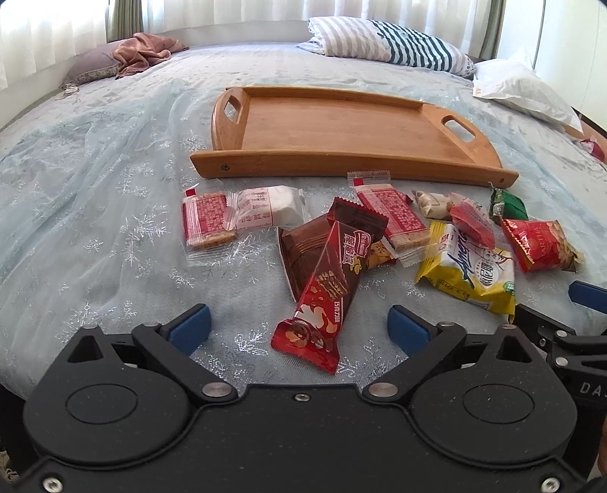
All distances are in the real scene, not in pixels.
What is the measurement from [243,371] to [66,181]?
0.29 metres

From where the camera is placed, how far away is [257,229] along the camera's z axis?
0.19 meters

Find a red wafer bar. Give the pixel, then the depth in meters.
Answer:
(330, 281), 0.148 meters

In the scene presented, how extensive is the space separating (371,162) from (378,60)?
1123 millimetres

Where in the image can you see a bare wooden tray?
(342, 165)

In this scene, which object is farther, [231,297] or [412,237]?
[412,237]

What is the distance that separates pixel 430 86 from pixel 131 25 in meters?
1.54

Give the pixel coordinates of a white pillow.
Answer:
(527, 87)

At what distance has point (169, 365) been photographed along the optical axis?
0.220 feet

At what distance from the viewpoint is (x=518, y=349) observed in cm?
6.6

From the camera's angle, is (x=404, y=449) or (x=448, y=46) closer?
(x=404, y=449)

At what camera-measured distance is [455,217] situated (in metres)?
0.18

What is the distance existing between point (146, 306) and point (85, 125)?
0.40m

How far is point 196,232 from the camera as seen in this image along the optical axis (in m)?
0.19

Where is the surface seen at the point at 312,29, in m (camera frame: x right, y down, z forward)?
(0.050, -1.022, 1.106)

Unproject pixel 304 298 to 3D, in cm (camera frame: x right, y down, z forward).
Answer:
(0.1, 3.1, 14.4)

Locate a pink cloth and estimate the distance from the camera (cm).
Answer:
(144, 53), 80.6 cm

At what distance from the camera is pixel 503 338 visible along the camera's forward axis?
0.239 ft

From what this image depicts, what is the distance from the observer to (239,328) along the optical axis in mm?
144

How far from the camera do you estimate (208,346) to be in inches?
5.31

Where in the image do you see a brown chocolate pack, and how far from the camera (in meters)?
[304,247], 0.174 meters

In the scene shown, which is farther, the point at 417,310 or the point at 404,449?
the point at 417,310
